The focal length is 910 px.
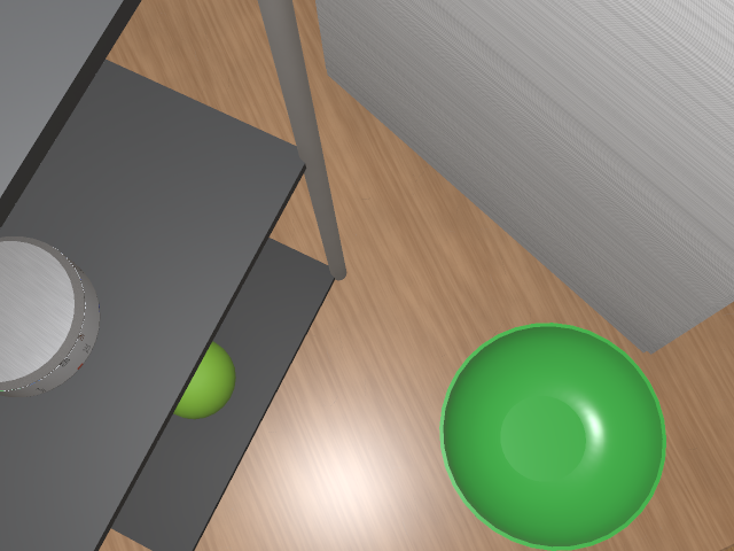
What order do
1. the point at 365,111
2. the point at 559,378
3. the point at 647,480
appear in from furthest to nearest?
the point at 365,111 → the point at 559,378 → the point at 647,480

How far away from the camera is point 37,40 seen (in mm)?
268

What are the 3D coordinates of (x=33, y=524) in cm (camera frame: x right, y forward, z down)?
(-17.9, 49.2, 13.4)

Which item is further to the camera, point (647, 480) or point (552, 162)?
point (647, 480)

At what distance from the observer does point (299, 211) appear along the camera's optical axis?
0.82 m

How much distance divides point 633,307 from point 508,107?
0.677 ft

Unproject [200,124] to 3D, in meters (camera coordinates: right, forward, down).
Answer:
(-0.100, 0.549, -0.090)

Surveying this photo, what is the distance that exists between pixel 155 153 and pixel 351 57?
277 millimetres

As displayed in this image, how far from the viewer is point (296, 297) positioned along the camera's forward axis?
79.3 centimetres

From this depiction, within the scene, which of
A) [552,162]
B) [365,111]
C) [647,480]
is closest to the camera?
[552,162]

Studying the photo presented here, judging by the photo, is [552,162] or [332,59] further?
[332,59]

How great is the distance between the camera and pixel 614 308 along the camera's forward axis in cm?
75.2

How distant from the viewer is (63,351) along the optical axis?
0.48 m

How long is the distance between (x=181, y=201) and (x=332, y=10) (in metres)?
0.26

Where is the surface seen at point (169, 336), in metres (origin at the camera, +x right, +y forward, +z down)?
(-0.112, 0.516, 0.035)

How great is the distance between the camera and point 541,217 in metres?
0.72

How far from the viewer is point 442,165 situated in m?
0.81

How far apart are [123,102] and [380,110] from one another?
313 millimetres

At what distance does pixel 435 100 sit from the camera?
0.70m

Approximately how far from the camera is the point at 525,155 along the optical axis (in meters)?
0.65

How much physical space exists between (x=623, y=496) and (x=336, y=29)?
0.44m

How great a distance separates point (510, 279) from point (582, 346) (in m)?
0.09
